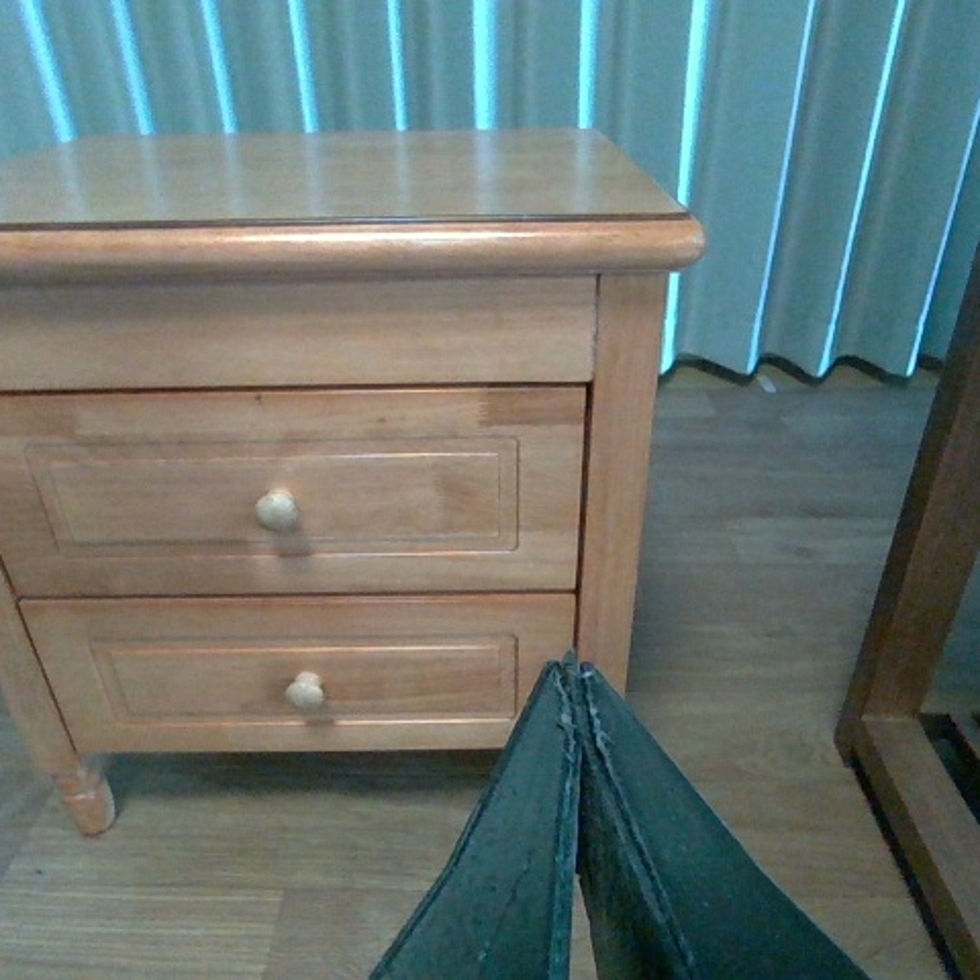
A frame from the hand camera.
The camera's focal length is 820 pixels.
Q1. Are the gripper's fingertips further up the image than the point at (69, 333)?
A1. no

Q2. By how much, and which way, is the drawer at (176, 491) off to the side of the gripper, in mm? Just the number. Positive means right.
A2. -196

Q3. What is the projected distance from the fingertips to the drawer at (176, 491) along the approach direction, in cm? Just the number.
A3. 35.5

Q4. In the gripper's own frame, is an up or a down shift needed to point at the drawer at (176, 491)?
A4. down

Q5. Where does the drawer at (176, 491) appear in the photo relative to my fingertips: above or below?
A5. above

